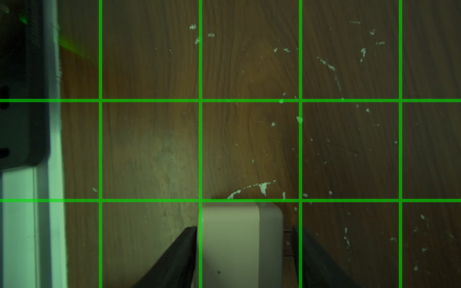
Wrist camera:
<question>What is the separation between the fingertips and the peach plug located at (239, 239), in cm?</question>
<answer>2.2</answer>
